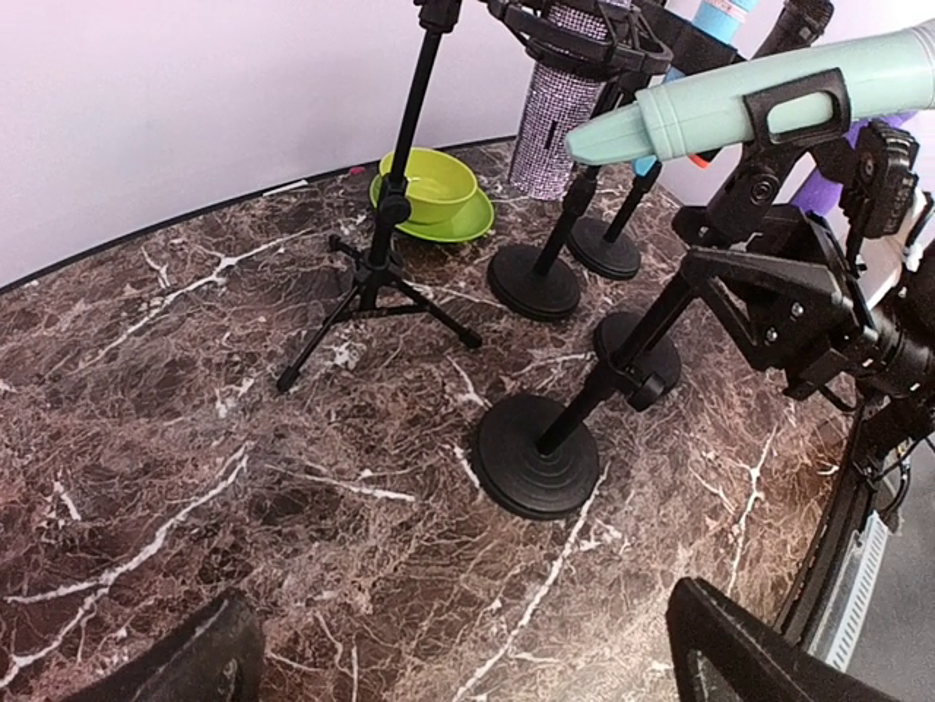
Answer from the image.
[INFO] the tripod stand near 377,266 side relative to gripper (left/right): left
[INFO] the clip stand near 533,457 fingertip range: 31 centimeters
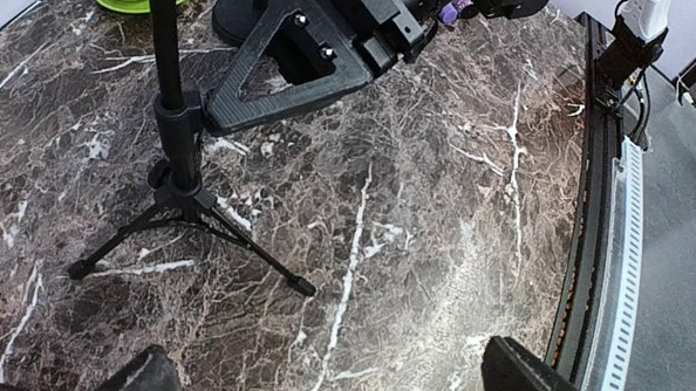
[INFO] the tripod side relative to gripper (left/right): left
